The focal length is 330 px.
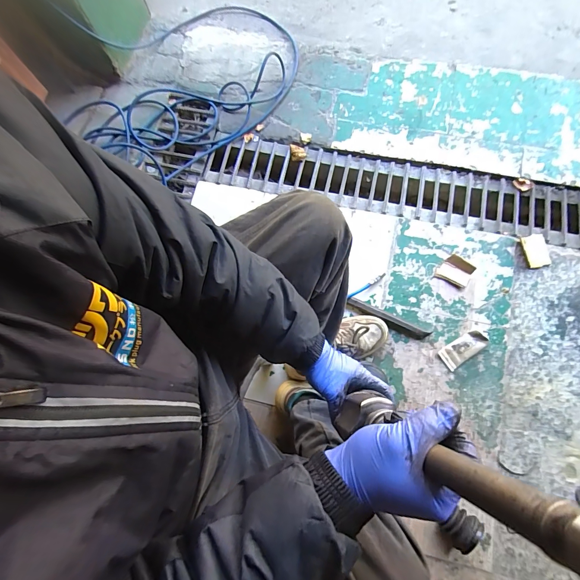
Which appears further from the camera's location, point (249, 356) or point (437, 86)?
point (437, 86)

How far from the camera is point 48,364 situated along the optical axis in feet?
0.615

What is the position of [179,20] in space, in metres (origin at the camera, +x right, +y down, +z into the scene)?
(-0.445, -1.083, 1.323)

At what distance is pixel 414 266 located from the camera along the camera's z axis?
39.03 inches

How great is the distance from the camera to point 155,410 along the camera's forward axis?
0.231 m

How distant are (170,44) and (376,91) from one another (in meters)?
0.797

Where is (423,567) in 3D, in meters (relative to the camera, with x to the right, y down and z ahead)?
(0.172, 0.356, 0.422)

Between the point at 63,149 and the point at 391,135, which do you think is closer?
the point at 63,149

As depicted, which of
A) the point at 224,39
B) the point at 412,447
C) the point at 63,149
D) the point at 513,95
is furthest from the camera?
the point at 224,39

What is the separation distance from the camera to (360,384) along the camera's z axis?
507 mm

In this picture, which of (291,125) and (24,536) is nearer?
(24,536)

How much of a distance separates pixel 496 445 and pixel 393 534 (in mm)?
587

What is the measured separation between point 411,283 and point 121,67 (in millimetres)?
1287

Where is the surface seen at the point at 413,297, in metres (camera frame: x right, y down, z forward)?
(0.364, 0.022, 0.970)

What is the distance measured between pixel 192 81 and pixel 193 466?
50.93 inches

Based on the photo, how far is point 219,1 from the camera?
1353 mm

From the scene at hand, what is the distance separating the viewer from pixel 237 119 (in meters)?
1.165

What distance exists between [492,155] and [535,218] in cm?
25.5

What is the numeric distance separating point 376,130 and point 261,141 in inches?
15.43

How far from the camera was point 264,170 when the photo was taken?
1190mm

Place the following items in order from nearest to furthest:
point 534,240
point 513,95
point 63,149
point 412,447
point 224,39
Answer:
1. point 63,149
2. point 412,447
3. point 534,240
4. point 513,95
5. point 224,39

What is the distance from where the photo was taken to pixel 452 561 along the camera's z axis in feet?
2.736

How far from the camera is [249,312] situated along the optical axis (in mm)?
411
